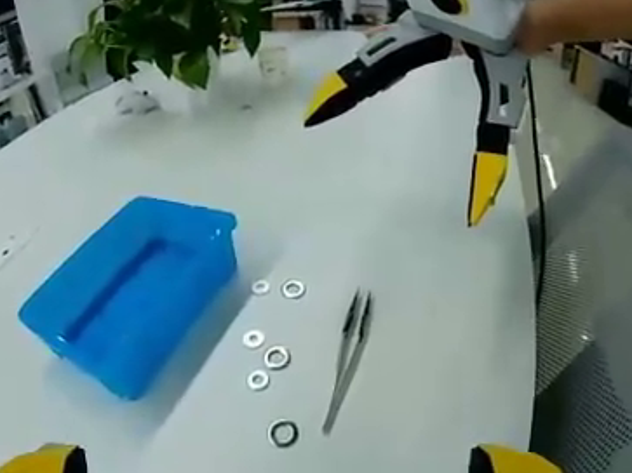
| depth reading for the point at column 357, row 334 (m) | 0.26 |
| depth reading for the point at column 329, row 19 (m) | 1.66 |
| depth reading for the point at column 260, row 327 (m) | 0.27 |
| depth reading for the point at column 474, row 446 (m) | 0.19 |
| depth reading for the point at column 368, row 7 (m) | 5.42 |
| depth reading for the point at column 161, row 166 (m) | 0.50 |
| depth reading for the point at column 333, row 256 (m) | 0.33 |
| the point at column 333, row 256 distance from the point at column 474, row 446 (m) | 0.20 |
